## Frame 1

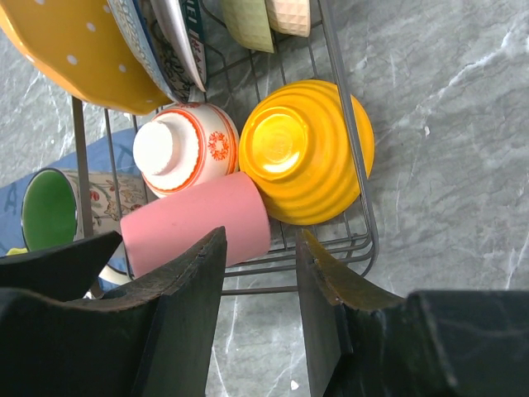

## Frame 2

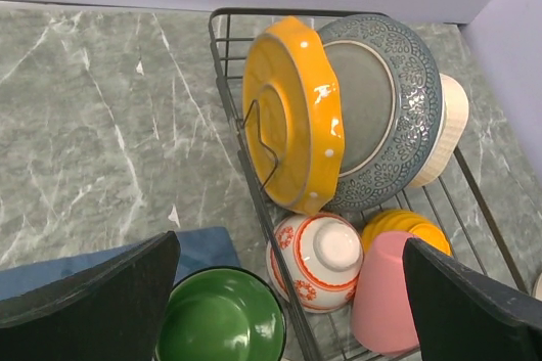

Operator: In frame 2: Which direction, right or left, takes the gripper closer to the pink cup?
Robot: right
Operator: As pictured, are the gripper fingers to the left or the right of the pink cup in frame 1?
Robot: right
